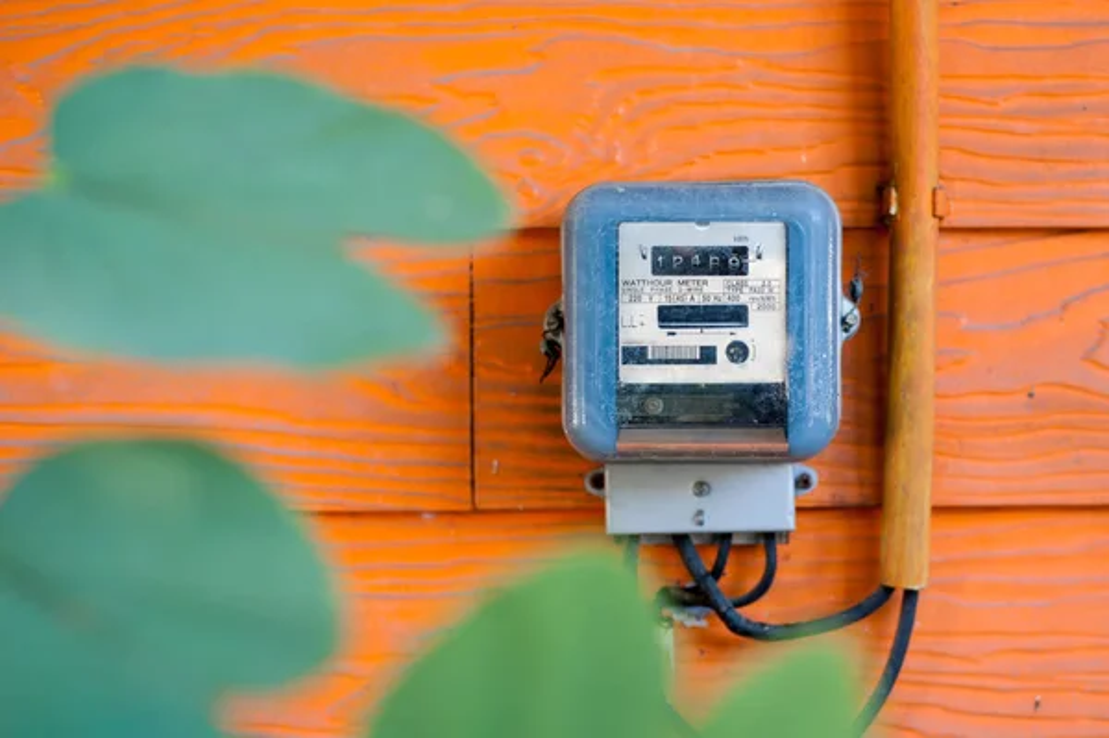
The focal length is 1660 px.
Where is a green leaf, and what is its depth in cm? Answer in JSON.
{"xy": [268, 159], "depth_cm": 35.9}
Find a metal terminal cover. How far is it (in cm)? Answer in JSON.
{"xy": [699, 498], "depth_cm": 78.2}
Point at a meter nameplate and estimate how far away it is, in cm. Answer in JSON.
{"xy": [701, 304], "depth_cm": 73.4}
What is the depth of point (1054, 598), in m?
0.82
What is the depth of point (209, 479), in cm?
35.4
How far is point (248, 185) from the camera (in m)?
0.36
